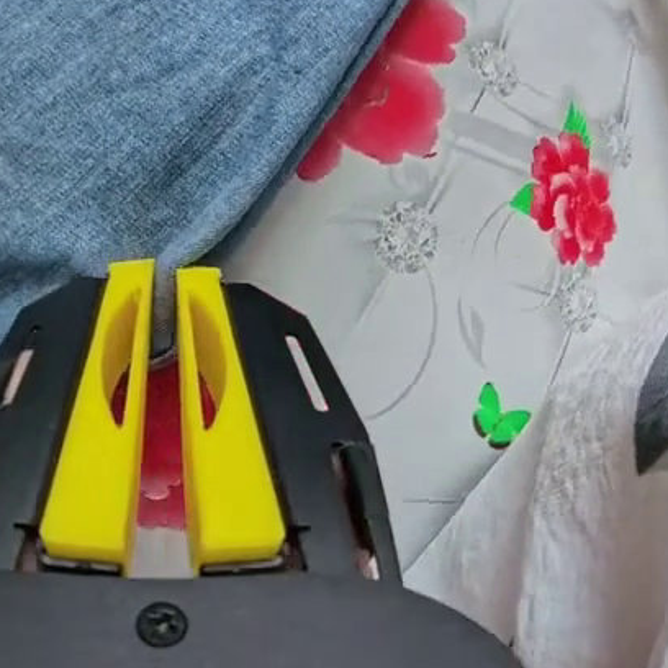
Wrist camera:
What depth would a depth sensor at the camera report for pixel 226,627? 5.1 centimetres
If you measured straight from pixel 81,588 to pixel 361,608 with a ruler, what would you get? 3.6 centimetres
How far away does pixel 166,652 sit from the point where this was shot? 4.6 centimetres
